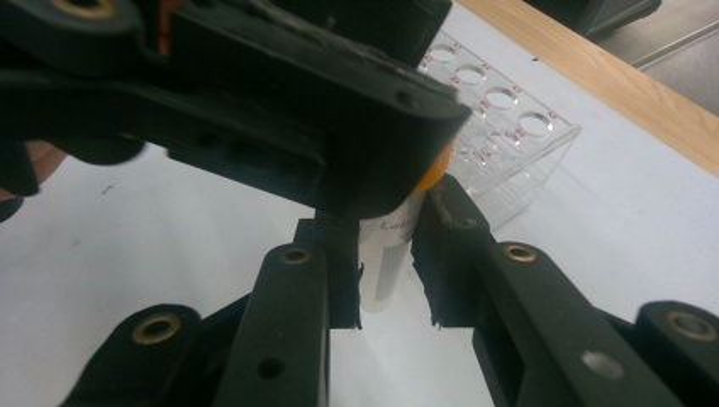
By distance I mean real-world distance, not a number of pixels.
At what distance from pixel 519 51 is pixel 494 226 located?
20.1 centimetres

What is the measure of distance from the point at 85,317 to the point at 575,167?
12.77 inches

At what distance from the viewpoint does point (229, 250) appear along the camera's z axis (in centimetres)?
22.3

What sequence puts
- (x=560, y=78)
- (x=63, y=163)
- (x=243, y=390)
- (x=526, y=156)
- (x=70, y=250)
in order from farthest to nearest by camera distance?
(x=560, y=78)
(x=63, y=163)
(x=70, y=250)
(x=526, y=156)
(x=243, y=390)

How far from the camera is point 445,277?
90 mm

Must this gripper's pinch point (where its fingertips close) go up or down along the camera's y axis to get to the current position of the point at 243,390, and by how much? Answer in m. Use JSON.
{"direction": "down", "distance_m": 0.020}

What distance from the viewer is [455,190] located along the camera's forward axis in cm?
10.1

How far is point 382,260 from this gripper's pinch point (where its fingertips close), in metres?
0.01

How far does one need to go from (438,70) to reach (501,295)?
0.17 m

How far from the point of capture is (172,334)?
0.06 m

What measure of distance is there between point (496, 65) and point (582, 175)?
130mm

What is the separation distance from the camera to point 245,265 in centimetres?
21.8

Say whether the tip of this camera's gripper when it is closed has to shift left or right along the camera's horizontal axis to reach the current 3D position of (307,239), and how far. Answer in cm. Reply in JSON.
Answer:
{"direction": "left", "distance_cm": 2.2}

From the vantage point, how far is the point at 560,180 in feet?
0.85

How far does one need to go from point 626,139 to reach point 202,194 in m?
0.32

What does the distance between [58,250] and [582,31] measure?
1623mm

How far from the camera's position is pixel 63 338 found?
192 mm

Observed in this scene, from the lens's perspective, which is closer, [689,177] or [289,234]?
[289,234]

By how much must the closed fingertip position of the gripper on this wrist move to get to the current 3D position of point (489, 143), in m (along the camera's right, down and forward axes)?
(0.055, -0.036, 0.068)

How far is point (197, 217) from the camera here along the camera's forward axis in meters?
0.23

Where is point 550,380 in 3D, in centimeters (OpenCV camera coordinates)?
(3.0, 2.8, 5.7)

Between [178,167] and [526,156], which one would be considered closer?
[526,156]

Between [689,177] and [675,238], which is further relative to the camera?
[689,177]

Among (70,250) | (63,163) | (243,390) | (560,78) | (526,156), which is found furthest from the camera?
(560,78)

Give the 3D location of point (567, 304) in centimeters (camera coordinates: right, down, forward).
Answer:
(3.8, 1.9, 6.7)

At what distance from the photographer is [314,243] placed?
0.285ft

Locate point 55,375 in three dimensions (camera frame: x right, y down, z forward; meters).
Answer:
(-0.151, 0.086, 0.182)
